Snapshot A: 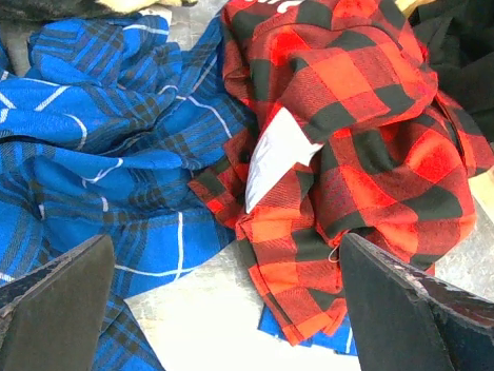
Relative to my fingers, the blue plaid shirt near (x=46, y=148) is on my left.
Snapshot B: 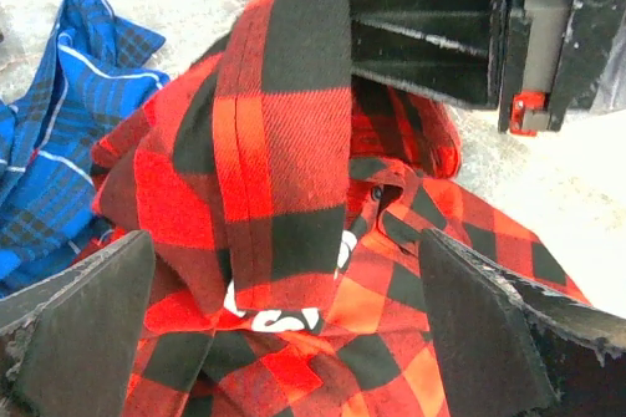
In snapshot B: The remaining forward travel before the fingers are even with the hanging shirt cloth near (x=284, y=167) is 11mm.
